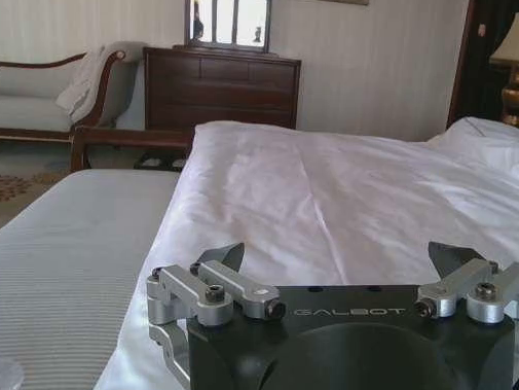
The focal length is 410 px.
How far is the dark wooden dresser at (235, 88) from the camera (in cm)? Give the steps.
Real size ≈ 114.1 cm
Endpoints: (146, 88), (298, 88)
Apparent size = 298 - 146 = 152 px
Depth = focal length × real size / apparent size = 410 × 114.1 / 152 = 307.8 cm
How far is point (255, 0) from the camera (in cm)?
337.1
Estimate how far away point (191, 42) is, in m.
3.363
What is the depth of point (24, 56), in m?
3.205
